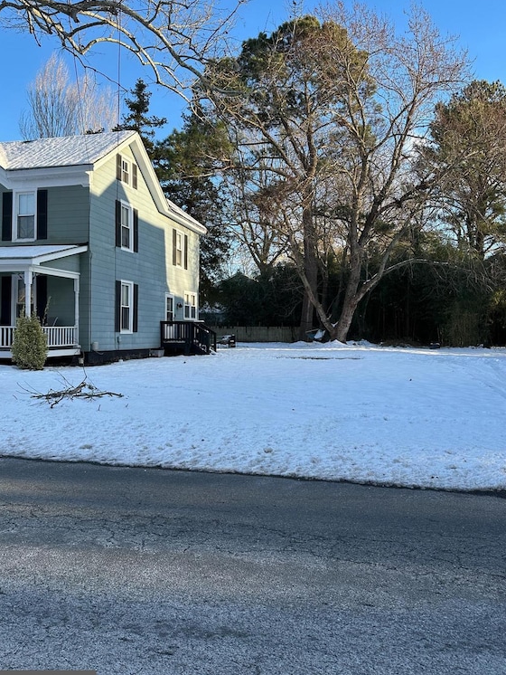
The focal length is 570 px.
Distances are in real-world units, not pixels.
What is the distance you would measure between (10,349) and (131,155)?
854 centimetres

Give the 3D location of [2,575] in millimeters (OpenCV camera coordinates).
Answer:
(-1527, 1443, 3511)

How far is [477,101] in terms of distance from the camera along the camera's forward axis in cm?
2526

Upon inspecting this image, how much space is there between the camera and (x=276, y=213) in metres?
25.1

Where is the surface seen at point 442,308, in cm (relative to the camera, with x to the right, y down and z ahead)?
(1014, -153, 3025)

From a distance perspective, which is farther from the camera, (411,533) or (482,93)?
(482,93)

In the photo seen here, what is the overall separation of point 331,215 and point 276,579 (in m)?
25.6

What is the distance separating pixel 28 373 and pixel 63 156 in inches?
316

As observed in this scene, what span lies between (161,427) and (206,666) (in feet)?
17.7

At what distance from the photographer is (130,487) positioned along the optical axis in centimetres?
559

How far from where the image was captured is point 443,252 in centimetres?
2981

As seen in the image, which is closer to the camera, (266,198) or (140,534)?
(140,534)

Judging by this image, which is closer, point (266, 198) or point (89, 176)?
point (89, 176)

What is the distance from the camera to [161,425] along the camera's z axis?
7936mm

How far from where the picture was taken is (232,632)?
2.85 meters

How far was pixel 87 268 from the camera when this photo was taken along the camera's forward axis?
17321 mm

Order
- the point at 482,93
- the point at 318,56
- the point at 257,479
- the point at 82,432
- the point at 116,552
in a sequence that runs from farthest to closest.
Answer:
the point at 482,93 → the point at 318,56 → the point at 82,432 → the point at 257,479 → the point at 116,552

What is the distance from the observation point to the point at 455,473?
596 cm

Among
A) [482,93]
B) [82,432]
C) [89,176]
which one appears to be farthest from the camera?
[482,93]

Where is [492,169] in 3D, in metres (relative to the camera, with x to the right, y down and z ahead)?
(10.59, -7.40, 24.79)

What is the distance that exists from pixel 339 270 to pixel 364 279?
6.30ft

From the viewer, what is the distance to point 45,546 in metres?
4.02

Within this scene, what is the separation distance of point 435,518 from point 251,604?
7.04ft
